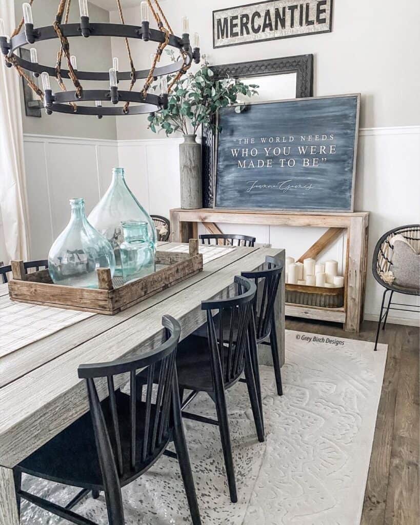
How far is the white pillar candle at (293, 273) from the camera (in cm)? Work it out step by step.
Opposite edges: (293, 263), (293, 284)
Physical size ≈ 17.4 cm
Size in pixels = 284 − 263 = 21 px
Focal length ≈ 440 px
Distance = focal length × physical size ÷ size in pixels = 440 × 17.4 ÷ 21 = 364.6 cm
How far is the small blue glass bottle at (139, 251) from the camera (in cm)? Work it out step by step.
Opposite edges: (134, 221), (139, 278)
Physical size ≈ 25.1 cm
Size in pixels = √((139 − 134)² + (278 − 221)²) = 57 px
Distance = focal length × physical size ÷ size in pixels = 440 × 25.1 ÷ 57 = 193.8 cm
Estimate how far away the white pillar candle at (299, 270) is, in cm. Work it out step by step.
Opposite edges: (298, 262), (301, 280)
Physical size ≈ 15.1 cm
Size in pixels = √((301 − 298)² + (280 − 262)²) = 18 px
Distance = focal length × physical size ÷ size in pixels = 440 × 15.1 ÷ 18 = 369.1 cm
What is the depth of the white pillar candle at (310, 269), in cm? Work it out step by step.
Opposite edges: (309, 258), (309, 275)
Physical size ≈ 14.4 cm
Size in pixels = 275 − 258 = 17 px
Distance = focal length × physical size ÷ size in pixels = 440 × 14.4 ÷ 17 = 372.7 cm
